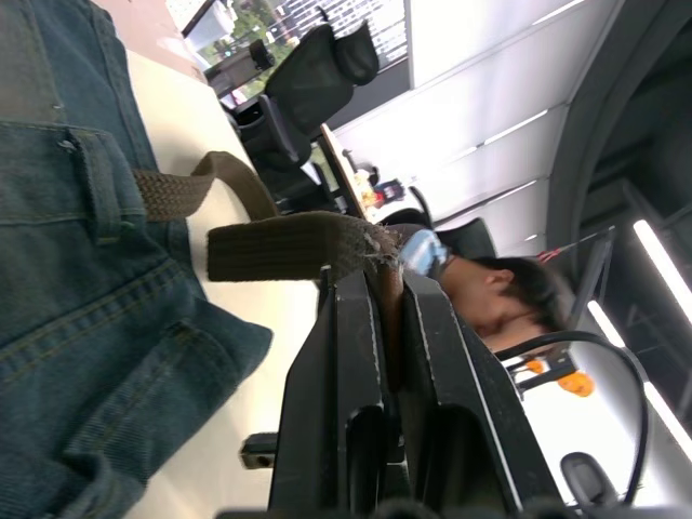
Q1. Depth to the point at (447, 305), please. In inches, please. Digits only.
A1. 3

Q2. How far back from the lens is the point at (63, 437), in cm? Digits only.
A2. 14

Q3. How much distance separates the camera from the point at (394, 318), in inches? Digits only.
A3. 3

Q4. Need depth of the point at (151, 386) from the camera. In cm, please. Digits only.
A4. 18

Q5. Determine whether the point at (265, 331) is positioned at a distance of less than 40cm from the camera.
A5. Yes

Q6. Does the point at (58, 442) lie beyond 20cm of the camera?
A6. No

